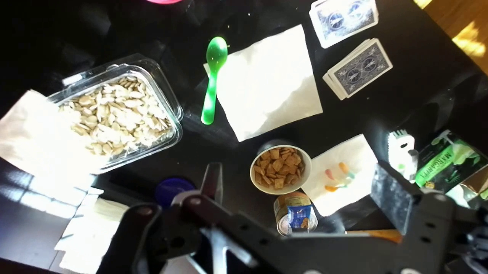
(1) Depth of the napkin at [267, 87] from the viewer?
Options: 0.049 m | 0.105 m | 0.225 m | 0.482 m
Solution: 0.482 m
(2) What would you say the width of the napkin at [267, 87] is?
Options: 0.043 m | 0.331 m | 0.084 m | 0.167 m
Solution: 0.167 m
